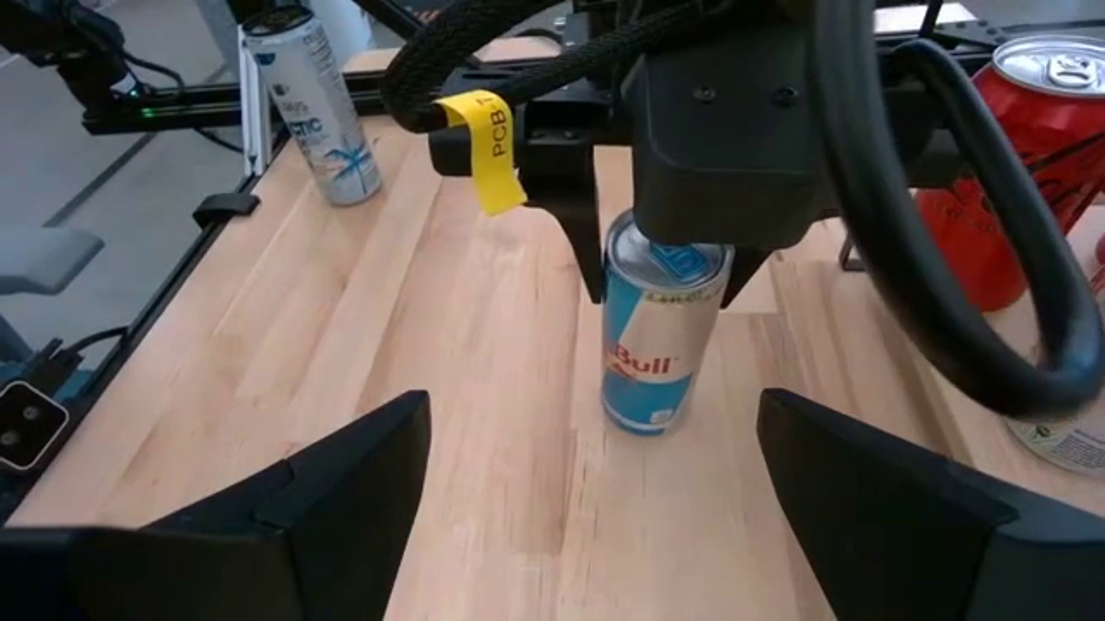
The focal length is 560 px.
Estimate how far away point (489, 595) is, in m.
0.274
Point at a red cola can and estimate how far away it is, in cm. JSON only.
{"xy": [1041, 83], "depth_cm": 22.2}
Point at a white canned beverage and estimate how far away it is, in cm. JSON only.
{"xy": [285, 35], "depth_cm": 40.9}
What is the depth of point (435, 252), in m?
0.456
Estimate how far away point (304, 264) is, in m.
0.465
